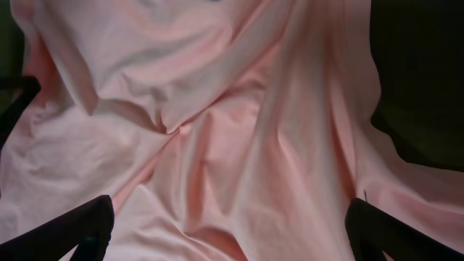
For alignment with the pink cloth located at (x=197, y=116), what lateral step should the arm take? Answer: Left by 28 mm.
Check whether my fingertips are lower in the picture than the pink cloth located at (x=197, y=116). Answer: Yes.
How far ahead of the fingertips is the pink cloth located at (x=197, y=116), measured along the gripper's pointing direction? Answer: 113 mm.
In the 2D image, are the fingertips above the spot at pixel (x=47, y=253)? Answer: Yes.
